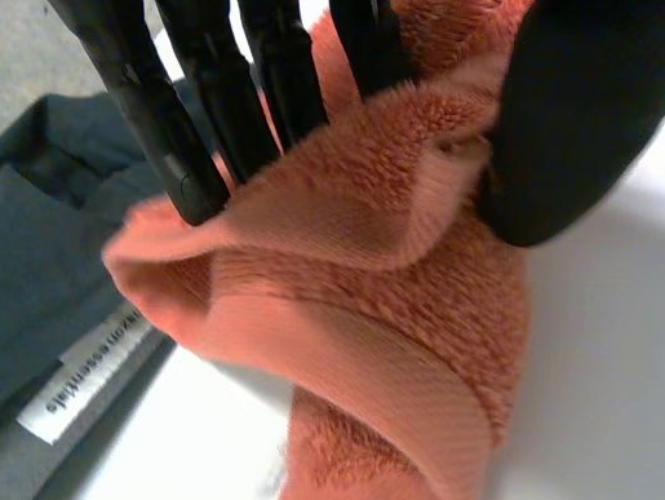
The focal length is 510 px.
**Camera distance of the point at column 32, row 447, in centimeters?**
19.4 cm or so.

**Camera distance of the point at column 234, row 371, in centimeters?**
18.5 cm or so.

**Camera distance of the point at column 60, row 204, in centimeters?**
23.4 cm or so.

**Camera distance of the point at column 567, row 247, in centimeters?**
13.8 cm or so.

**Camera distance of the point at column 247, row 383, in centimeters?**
18.0 cm or so.

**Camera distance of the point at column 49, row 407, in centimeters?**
19.7 cm or so.

